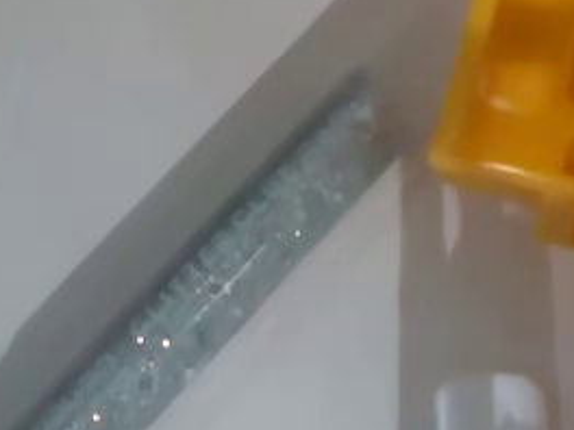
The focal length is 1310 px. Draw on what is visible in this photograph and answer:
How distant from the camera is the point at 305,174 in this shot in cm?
19.4

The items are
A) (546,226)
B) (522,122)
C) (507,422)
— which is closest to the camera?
(522,122)

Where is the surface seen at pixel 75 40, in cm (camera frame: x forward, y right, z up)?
(21.0, -3.4, 2.8)

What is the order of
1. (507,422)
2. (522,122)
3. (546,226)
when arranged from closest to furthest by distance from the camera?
(522,122), (546,226), (507,422)

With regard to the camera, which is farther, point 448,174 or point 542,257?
point 542,257

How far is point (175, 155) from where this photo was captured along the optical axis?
0.21m

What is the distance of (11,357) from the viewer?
0.20 m

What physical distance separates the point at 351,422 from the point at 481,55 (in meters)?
0.08

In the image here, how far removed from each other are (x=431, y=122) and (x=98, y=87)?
53mm

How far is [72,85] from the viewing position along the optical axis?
208 millimetres

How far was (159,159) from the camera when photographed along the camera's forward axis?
0.21 m

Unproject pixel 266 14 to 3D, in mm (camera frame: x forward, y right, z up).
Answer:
(210, -3, 32)

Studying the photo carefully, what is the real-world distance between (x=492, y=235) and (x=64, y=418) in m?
0.07

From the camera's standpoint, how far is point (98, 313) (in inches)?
7.94

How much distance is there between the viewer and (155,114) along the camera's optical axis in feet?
0.68

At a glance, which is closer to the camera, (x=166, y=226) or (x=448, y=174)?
(x=448, y=174)

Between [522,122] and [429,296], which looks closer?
[522,122]

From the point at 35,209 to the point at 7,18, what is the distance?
0.03 m

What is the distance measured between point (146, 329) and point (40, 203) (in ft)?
0.10

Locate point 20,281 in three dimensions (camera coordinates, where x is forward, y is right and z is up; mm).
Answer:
(203, -41, -10)

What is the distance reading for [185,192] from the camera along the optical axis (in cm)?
20.5

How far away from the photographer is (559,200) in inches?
5.90

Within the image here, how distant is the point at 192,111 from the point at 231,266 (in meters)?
0.03
